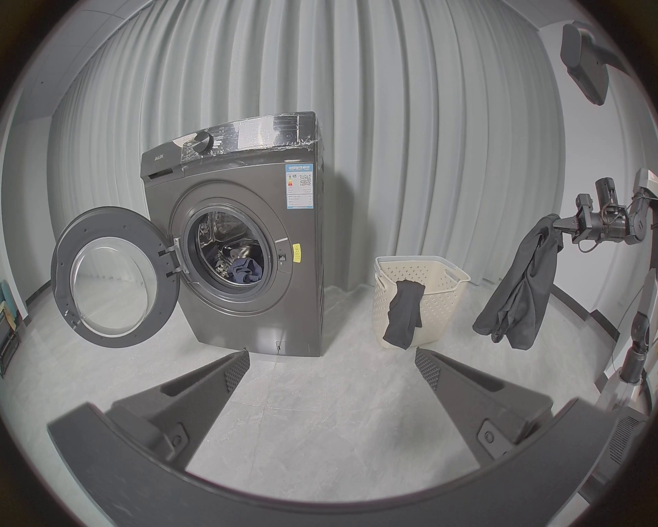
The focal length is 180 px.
the depth at the drum at [236, 264]? Answer: 26.3 in.
distance camera the point at [473, 363] Answer: 23.6 in.
Depth-wise, which is further back, the point at [329, 223] or the point at [218, 345]? Answer: The point at [329, 223].
Which is closer to the camera if you compare the point at [426, 138] and the point at [283, 184]? Answer: The point at [283, 184].
Give me the depth of the point at [193, 280]. Answer: 21.6 in.
distance from the point at [295, 162] to the point at [473, 363]? Answer: 40.6 in.
What is the distance between the camera and the point at [295, 162]? Answer: 15.1 in.
